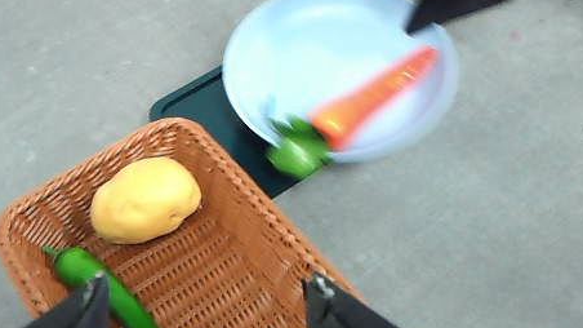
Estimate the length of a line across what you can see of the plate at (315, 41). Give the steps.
Actual size ≈ 23.2 cm
Edge pixels: (229, 38), (452, 100)
Apparent size = √((452 - 229)² + (100 - 38)²) = 231 px
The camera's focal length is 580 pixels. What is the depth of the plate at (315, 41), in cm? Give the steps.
Depth = focal length × actual size / apparent size = 580 × 23.2 / 231 = 58.3 cm
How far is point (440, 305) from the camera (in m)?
0.46
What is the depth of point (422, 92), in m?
0.57
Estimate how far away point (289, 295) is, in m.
0.45
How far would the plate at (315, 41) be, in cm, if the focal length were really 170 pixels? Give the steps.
Depth = focal length × actual size / apparent size = 170 × 23.2 / 231 = 17.1 cm
